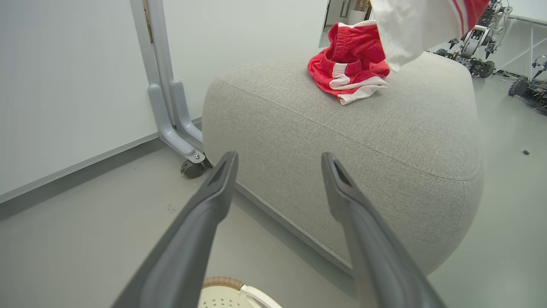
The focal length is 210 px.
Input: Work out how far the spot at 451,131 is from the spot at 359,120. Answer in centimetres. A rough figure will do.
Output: 14 cm.
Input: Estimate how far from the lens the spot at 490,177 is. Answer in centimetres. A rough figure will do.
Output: 80 cm.
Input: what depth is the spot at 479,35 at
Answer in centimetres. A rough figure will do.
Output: 209 cm.
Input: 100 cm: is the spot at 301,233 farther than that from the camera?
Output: No.
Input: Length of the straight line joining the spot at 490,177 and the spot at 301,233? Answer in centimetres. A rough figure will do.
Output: 90 cm.
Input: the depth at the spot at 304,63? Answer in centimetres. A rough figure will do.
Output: 48 cm.
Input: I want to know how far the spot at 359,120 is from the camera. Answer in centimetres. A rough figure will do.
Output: 32 cm.
